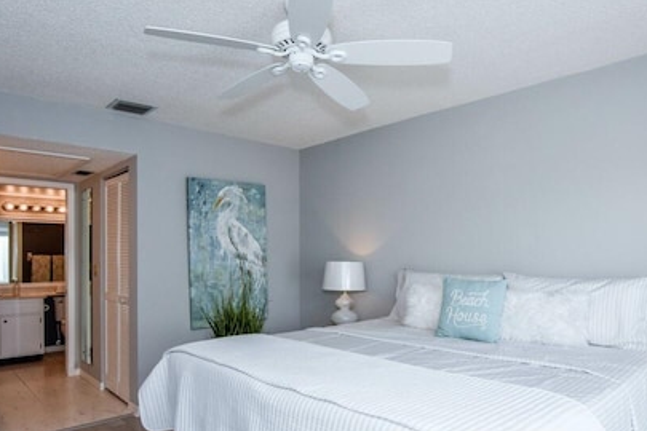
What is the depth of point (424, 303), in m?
3.41
